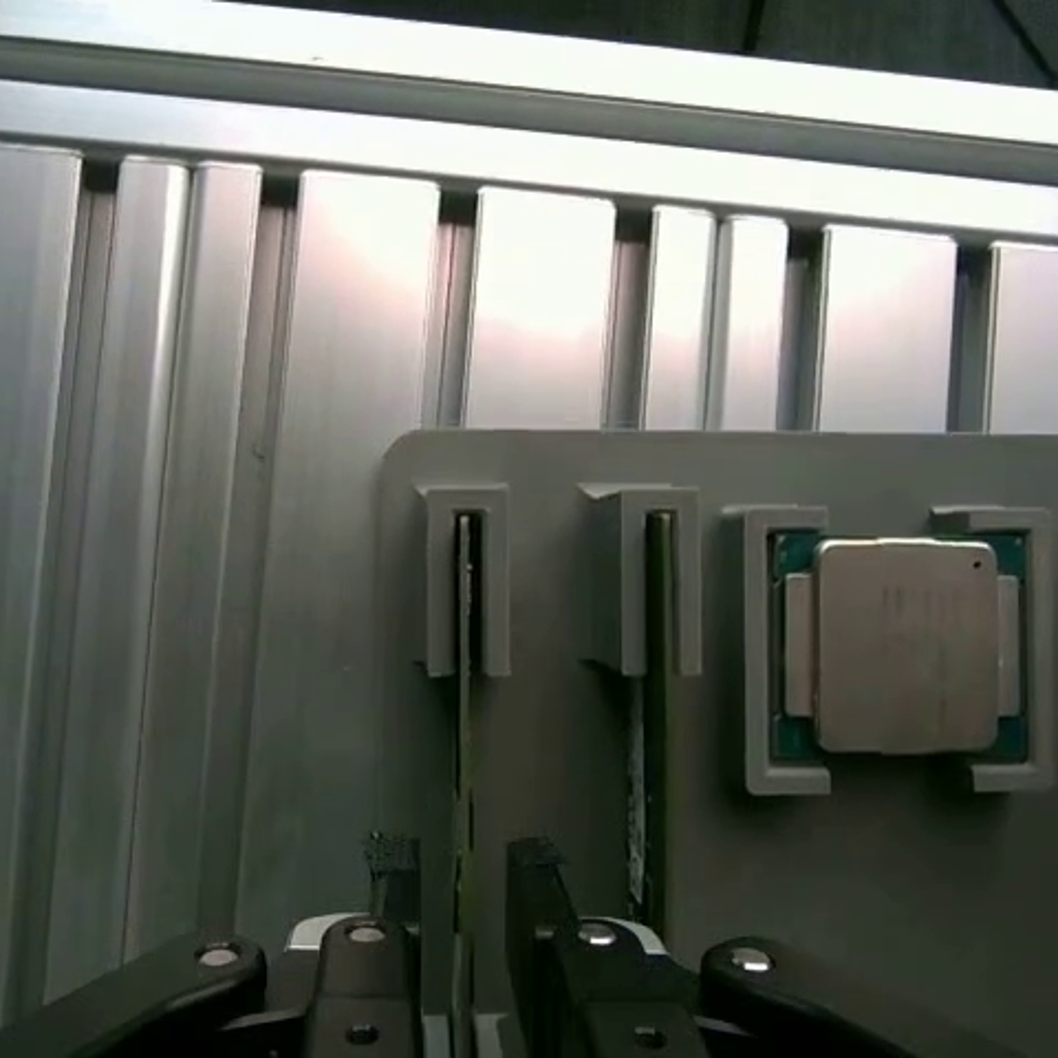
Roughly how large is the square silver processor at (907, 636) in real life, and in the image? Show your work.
Physical size ≈ 4.3 cm
Endpoints: (907, 541), (907, 754)
Apparent size = 754 - 541 = 213 px
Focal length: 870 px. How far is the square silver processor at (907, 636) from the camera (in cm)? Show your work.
Distance from the camera = focal length · physical size / apparent size = 870 · 4.3 / 213 = 17.6 cm
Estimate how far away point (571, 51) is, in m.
0.20
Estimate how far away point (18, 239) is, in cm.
18.9
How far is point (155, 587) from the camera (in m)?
0.19
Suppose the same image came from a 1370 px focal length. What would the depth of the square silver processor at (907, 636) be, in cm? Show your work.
Distance from the camera = focal length · physical size / apparent size = 1370 · 4.3 / 213 = 27.7 cm
